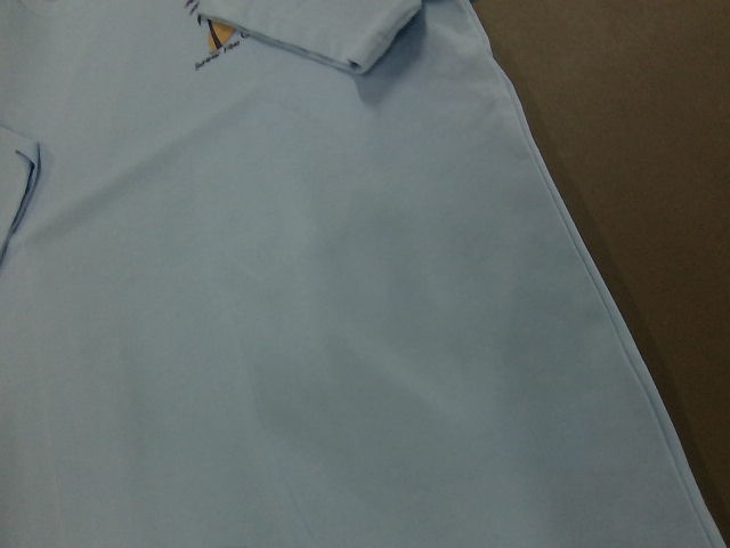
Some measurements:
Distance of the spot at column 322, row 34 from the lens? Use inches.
13.2
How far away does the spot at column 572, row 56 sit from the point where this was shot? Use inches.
10.6
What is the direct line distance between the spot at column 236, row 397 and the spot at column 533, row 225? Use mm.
196
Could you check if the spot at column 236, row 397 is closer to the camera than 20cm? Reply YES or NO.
NO
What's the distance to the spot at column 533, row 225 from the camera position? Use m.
0.261
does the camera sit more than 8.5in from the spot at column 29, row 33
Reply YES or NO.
YES
